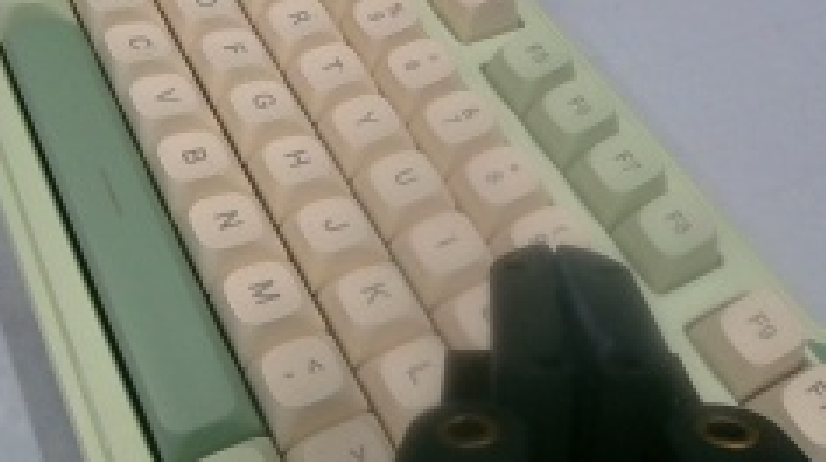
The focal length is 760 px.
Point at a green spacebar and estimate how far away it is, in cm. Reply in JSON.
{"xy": [197, 407], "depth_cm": 13.2}
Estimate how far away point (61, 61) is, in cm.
17.1
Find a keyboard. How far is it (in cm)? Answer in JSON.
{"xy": [295, 117], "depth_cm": 17.2}
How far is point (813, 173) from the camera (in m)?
0.240
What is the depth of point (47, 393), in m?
0.157
